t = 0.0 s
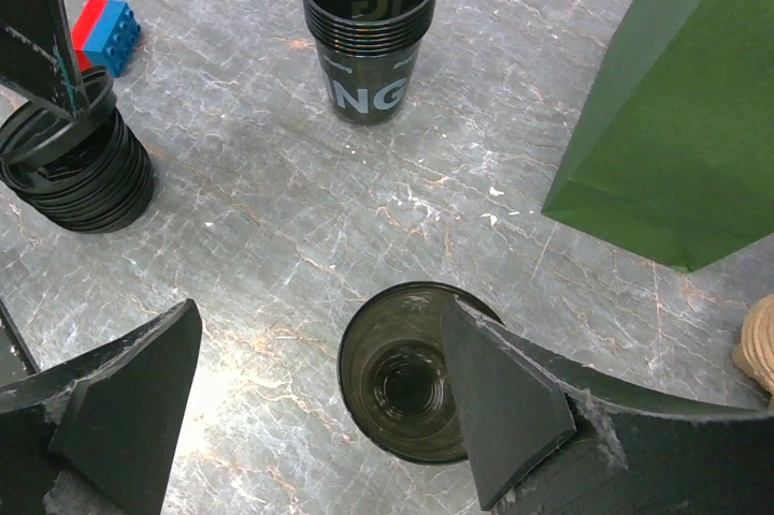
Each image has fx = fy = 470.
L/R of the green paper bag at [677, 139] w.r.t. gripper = right
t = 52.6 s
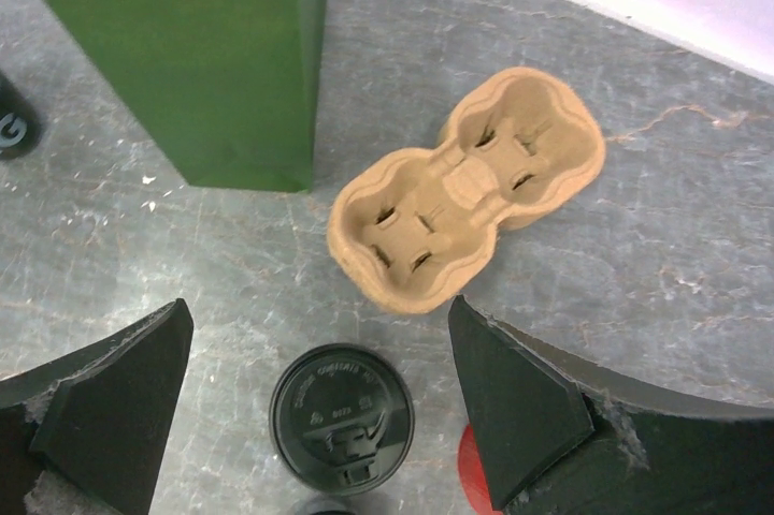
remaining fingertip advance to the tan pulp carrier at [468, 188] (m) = 0.165
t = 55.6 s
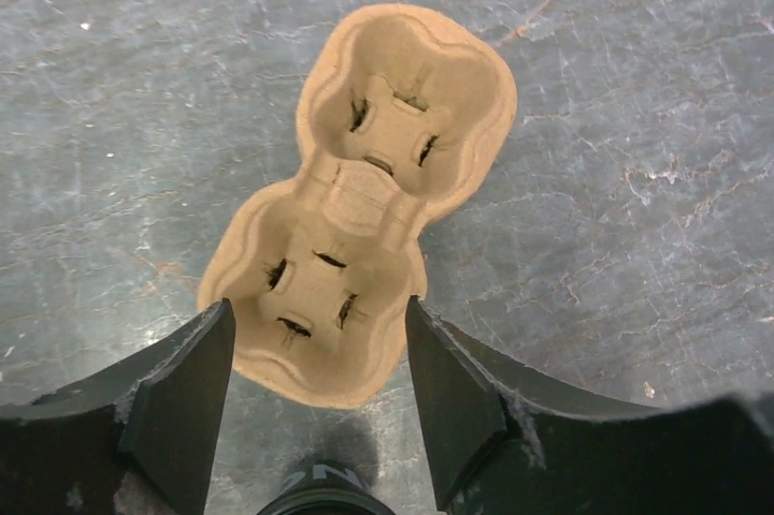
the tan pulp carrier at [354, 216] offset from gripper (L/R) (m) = right by 0.017
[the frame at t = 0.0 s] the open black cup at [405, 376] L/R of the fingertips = right
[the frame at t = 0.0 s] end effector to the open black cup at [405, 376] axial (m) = 0.055
